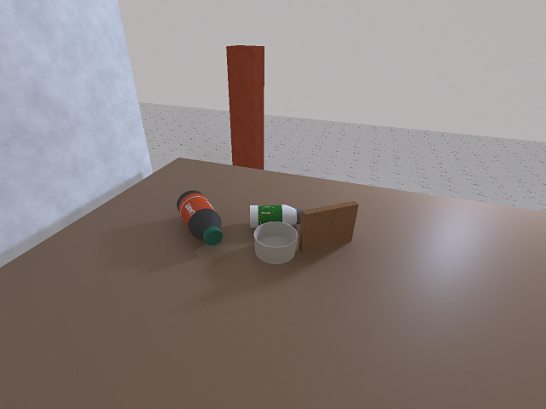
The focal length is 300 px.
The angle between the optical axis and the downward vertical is 59°.
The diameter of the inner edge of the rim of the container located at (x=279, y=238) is 70 mm.
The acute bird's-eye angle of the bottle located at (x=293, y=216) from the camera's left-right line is 3°.
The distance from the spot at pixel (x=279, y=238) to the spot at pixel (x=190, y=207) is 168 mm.
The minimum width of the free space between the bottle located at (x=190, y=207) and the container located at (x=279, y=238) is 53 mm.
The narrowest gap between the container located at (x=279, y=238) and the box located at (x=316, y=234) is 5 mm.
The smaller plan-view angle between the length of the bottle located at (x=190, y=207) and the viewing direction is 31°.
